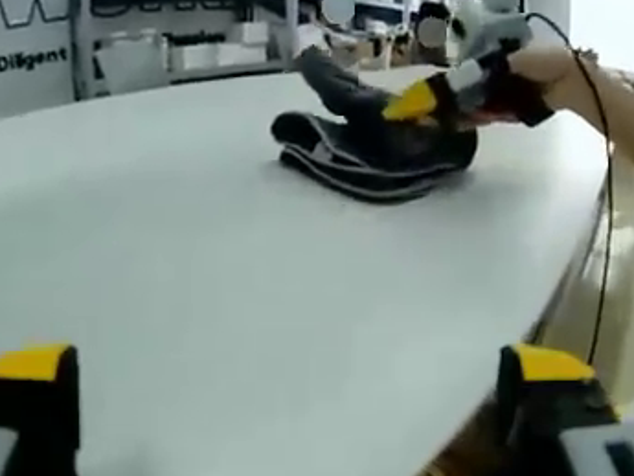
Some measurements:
lens-to-pixel 423,381 distance (mm): 174
camera-to-pixel 315,473 distance (mm): 133
pixel 315,473 ↔ pixel 269,355 distance (mm): 71
farther from camera (pixel 276,46 vs pixel 269,355): pixel 276,46
pixel 462,375 z-depth (mm): 175
pixel 326,337 z-depth (mm): 204
